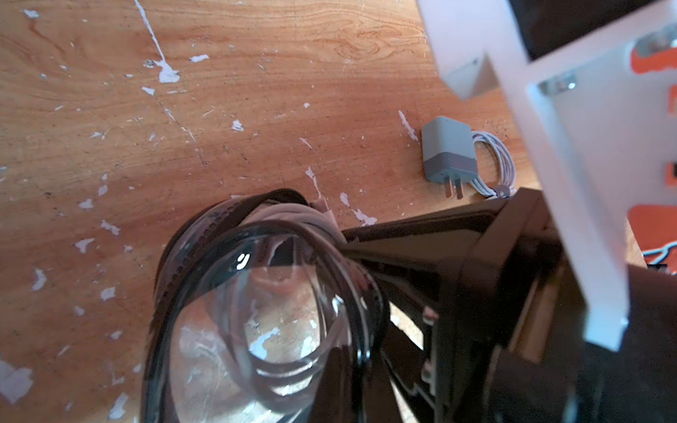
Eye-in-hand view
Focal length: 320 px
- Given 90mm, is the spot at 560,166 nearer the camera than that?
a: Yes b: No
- a
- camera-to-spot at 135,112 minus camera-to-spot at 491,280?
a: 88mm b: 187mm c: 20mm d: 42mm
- a
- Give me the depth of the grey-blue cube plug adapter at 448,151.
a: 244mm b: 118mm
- a
